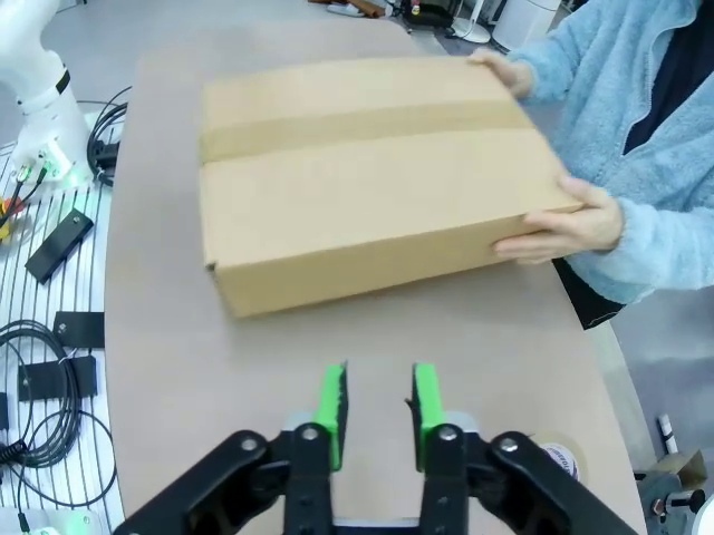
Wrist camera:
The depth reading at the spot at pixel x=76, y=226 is 58 centimetres.
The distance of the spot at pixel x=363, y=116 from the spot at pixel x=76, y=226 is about 55 centimetres.
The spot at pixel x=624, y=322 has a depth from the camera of 158 centimetres.
